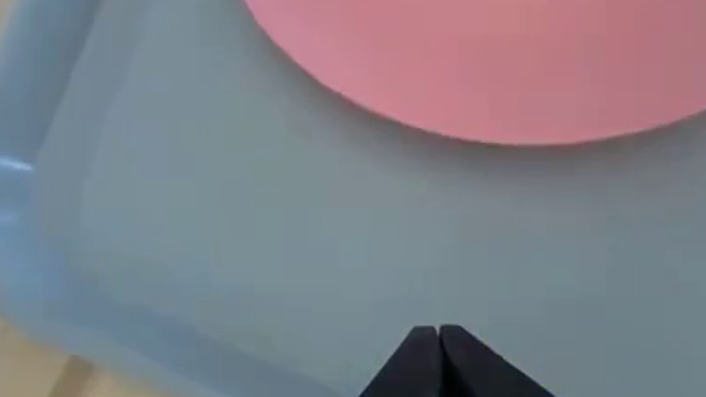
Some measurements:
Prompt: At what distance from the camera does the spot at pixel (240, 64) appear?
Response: The camera is 24.3 centimetres from the spot at pixel (240, 64).

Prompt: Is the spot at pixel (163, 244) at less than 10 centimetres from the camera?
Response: No.

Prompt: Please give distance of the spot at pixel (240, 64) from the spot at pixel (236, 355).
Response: Straight line: 11.4 centimetres.

